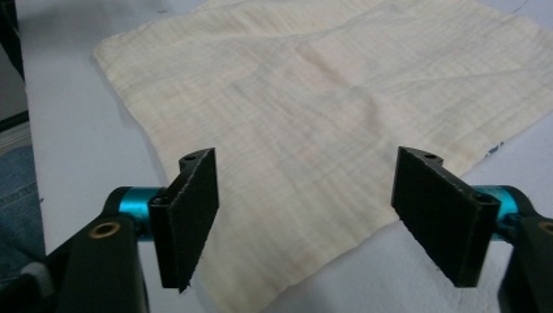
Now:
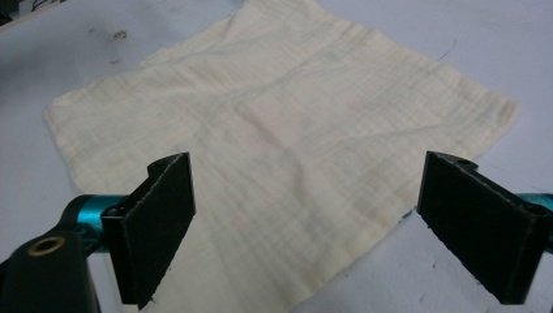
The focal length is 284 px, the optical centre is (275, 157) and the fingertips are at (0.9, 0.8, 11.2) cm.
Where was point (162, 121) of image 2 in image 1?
[217, 61]
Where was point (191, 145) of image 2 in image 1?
[249, 82]
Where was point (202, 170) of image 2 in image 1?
[263, 105]
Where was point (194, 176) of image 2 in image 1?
[256, 110]
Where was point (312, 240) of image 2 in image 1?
[391, 169]
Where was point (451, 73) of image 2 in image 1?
[528, 24]
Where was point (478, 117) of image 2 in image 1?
out of view
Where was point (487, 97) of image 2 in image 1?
out of view
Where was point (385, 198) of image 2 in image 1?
[468, 134]
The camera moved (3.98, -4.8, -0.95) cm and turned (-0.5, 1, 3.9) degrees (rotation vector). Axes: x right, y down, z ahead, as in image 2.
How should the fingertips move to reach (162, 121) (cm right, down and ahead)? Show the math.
In image 1: (217, 61)
Lens distortion: small
With the camera's turn undone = (217, 61) rotated by (0.5, -1, -3.9) degrees = (205, 62)
Parallax in y = 62 - 121 = -59 px
Pixels from centre = 62 - 157 = -95 px
Depth = (focal length * move down - pixels from centre * move ahead) / parallax = (284 * (-4.8) - (-95) * (-0.95)) / (-59) = (-1363.2 - 90.25) / (-59) = -1453.45 / (-59) = 24.6 cm
Right of the camera = (x - centre x) * depth / focal length = (162 - 275) * 24.6 / 284 = -9.8 cm
Down from the camera = (y - centre y) * depth / focal length = (121 - 157) * 24.6 / 284 = -3.1 cm
Offset = (right, down, depth) - fingertips = (-9.8, -3.1, 24.6) - (0.9, 0.8, 11.2) = (-10.7, -3.9, 13.4) cm
Is that point where the fingertips would close? no
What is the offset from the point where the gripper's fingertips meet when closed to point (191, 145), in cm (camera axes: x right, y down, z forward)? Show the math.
In image 1: (249, 82)
Lens distortion: small
With the camera's turn undone = (249, 82) rotated by (0.5, -1, -3.9) degrees = (239, 81)
Parallax in y = 81 - 145 = -64 px
Pixels from centre = 81 - 157 = -76 px
Depth = (focal length * move down - pixels from centre * move ahead) / parallax = (284 * (-4.8) - (-76) * (-0.95)) / (-64) = (-1363.2 - 72.2) / (-64) = -1435.4 / (-64) = 22.4 cm
Right of the camera = (x - centre x) * depth / focal length = (191 - 275) * 22.4 / 284 = -6.6 cm
Down from the camera = (y - centre y) * depth / focal length = (145 - 157) * 22.4 / 284 = -0.9 cm
Offset = (right, down, depth) - fingertips = (-6.6, -0.9, 22.4) - (0.9, 0.8, 11.2) = (-7.5, -1.7, 11.2) cm
Is that point where the fingertips would close? no
